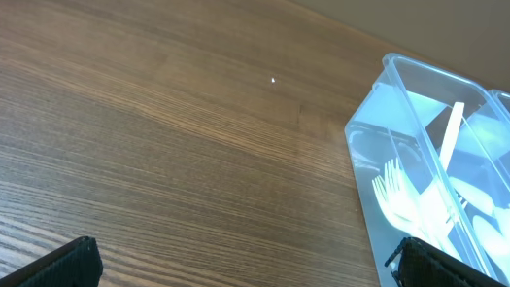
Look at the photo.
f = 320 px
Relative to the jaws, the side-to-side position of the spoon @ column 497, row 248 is 255 millimeters right.
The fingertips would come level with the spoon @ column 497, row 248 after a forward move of 170 millimeters.
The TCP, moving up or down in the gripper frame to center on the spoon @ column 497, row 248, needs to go 169 millimeters down.
